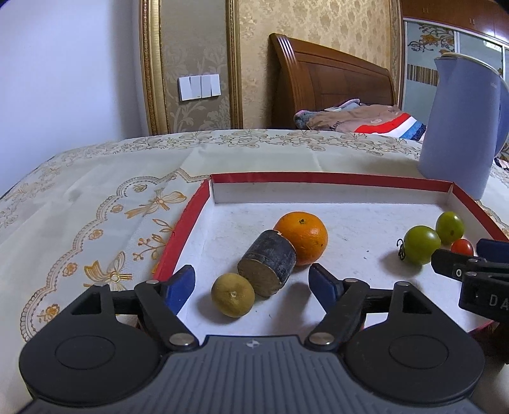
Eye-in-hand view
Between the worktop at (95, 197) and the small yellow-green citrus at (233, 295), the one closer to the camera is the small yellow-green citrus.
For the small yellow-green citrus at (233, 295), the width is 0.03 m.
The z-distance from the camera to the shallow red-rimmed box lid at (188, 220) is 0.19 m.
As the crow flies, the worktop at (95, 197) to the small yellow-green citrus at (233, 295) is 0.26 m.
